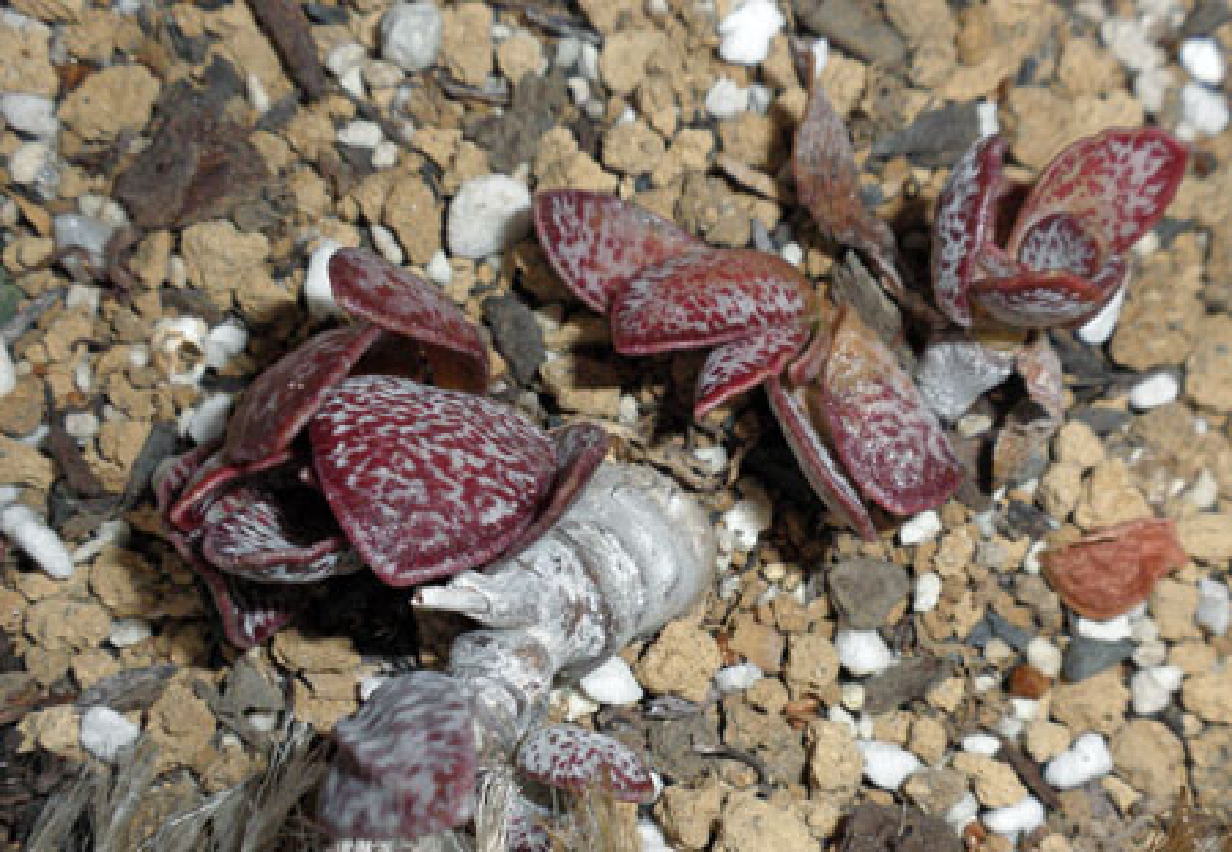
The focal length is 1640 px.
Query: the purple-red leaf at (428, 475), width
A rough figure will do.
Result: 18 mm.
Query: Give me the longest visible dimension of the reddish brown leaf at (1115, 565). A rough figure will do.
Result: 13 mm.
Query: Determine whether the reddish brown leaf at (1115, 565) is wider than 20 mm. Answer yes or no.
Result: No.
